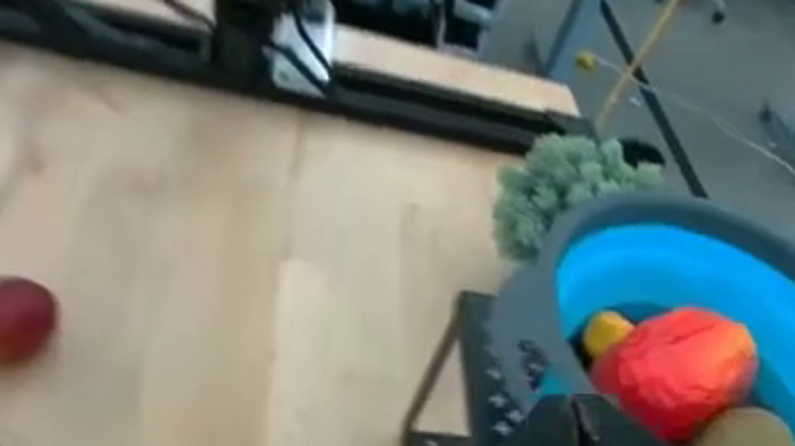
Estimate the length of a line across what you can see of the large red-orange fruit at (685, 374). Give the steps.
Real size ≈ 5.1 cm
Endpoints: (642, 324), (718, 412)
Size in pixels = √((718 - 642)² + (412 - 324)²) = 116 px
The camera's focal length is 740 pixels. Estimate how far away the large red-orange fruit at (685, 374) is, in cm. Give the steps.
Depth = focal length × real size / size in pixels = 740 × 5.1 / 116 = 32.5 cm
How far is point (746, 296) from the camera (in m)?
0.391
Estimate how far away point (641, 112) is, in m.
2.971
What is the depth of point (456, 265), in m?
0.621
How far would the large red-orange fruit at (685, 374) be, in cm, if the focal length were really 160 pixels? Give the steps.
Depth = focal length × real size / size in pixels = 160 × 5.1 / 116 = 7.0 cm
